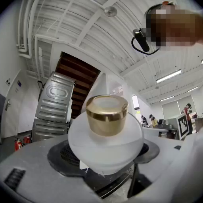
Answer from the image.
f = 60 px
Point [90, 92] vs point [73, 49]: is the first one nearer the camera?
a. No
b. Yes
a.
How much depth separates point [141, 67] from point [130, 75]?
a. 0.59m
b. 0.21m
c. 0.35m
a.
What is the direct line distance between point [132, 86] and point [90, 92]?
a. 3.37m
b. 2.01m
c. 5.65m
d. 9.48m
b.
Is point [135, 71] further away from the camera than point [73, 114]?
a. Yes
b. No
b.
